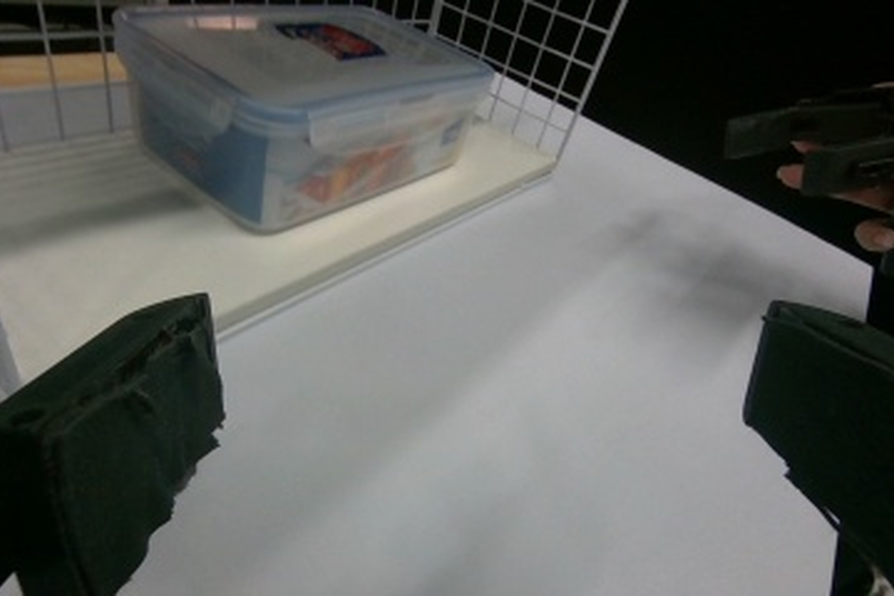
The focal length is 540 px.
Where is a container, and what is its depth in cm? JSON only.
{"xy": [306, 105], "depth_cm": 23.4}
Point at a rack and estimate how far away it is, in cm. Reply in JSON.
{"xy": [60, 234], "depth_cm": 23.2}
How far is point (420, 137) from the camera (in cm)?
31.8
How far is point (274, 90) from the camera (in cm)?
23.5
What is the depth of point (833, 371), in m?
0.073
